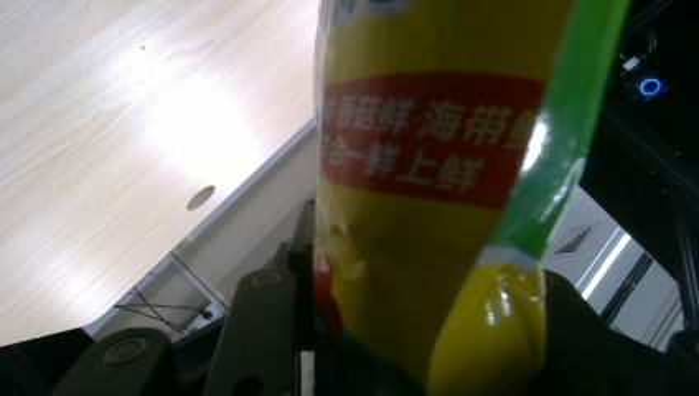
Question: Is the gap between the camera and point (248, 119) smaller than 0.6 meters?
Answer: Yes.

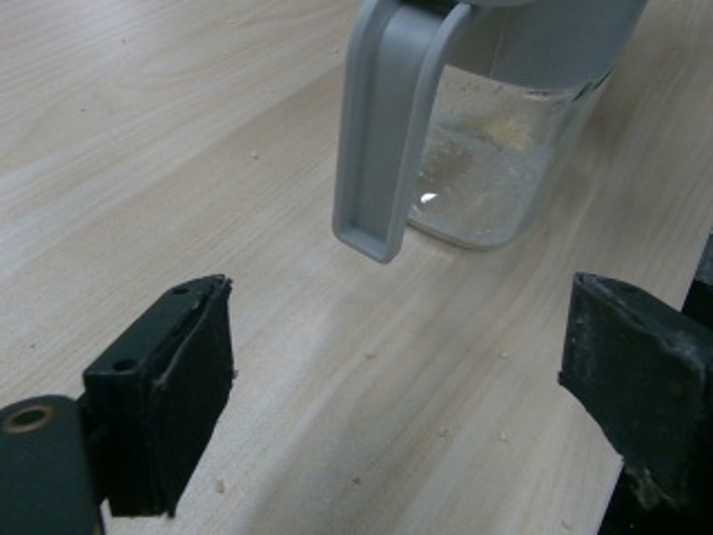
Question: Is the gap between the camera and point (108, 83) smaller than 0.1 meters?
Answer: No.

